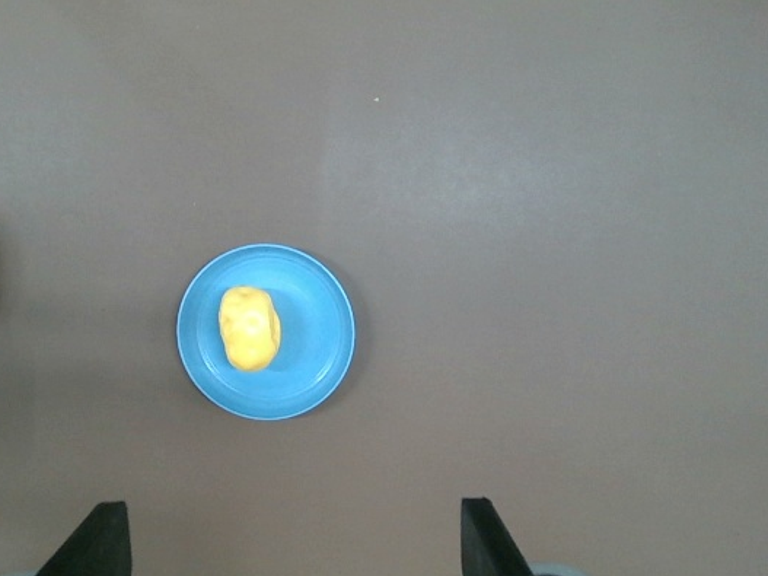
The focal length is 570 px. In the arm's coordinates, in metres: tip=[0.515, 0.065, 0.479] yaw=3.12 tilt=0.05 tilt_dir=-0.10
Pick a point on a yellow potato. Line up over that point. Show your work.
Yellow potato: pixel (249, 324)
Spot straight below the gripper: (340, 310)
Gap right in the image ≈ -0.093 m
Gap up in the image ≈ -0.008 m
Image right, in the arm's axes = (cos(yaw), sin(yaw)) = (cos(3.12), sin(3.12)) = (-1.000, 0.022)
Image up, in the arm's axes = (-sin(yaw), cos(yaw)) = (-0.022, -1.000)
Move = gap right × image right + gap up × image up = -0.093 × (-1.000, 0.022) + (-0.008) × (-0.022, -1.000) = (0.093, 0.006) m
New position = tip + move = (0.515, 0.065) + (0.093, 0.006) = (0.608, 0.071) m
Length of the move = √(0.093² + 0.006²) = 0.093 m
Lined up to begin with (within 0.02 m)? 0.093 ≥ 0.02, so no
